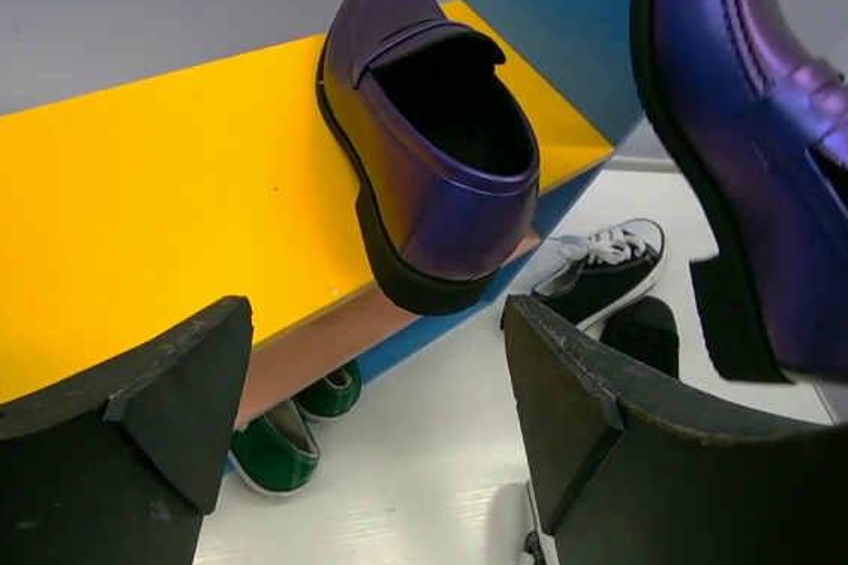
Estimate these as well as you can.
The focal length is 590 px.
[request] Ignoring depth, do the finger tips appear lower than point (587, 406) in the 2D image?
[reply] No.
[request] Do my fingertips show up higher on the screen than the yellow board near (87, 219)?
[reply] No.
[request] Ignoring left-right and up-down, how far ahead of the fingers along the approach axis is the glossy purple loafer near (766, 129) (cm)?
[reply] About 12.9 centimeters.
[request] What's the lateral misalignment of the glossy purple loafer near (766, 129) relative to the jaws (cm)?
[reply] 17.8 centimeters right.
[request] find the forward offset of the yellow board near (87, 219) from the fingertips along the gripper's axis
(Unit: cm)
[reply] About 13.0 centimeters.
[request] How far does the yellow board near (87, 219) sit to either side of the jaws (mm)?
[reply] 165 millimeters left.
